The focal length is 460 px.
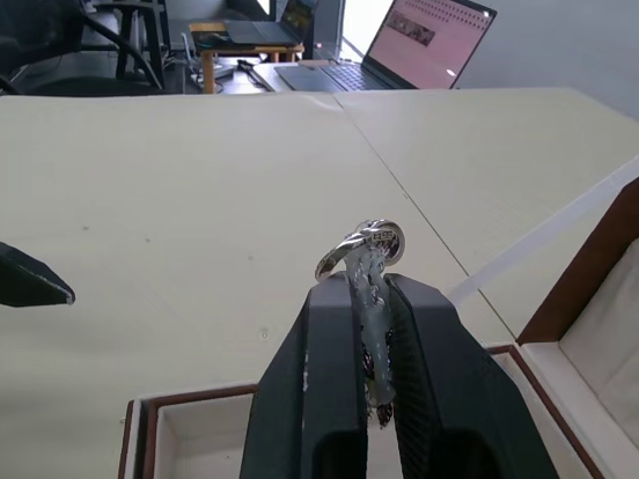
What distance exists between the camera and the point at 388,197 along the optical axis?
411 millimetres

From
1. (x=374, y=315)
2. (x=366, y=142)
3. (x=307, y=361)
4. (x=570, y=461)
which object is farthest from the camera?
(x=366, y=142)

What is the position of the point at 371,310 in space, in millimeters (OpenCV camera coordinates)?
(10, 14, 92)

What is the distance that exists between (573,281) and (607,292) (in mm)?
16

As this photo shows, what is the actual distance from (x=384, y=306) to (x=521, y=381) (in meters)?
0.143

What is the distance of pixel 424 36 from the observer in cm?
98.6

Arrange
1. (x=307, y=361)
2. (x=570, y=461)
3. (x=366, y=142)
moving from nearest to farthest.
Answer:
(x=307, y=361) → (x=570, y=461) → (x=366, y=142)

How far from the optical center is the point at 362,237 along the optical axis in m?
0.105

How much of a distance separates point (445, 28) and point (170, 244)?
2.759ft

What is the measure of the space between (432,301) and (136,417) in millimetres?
129

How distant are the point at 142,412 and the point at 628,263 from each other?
7.97 inches

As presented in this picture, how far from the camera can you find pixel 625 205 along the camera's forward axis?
172 mm

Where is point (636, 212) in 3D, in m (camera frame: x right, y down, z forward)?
(0.125, -0.011, 0.174)

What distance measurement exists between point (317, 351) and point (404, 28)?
110.8 cm

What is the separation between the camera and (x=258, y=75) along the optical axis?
1.034 m

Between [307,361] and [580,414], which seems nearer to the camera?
[307,361]

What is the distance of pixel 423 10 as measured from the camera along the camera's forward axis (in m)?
0.999

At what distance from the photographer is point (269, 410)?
65 millimetres

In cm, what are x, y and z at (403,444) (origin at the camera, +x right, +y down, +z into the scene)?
(1.4, 3.4, 7.4)

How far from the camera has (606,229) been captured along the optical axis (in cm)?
17.9

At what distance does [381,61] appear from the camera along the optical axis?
3.557ft

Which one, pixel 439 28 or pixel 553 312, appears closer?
pixel 553 312

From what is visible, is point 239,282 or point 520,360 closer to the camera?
point 520,360
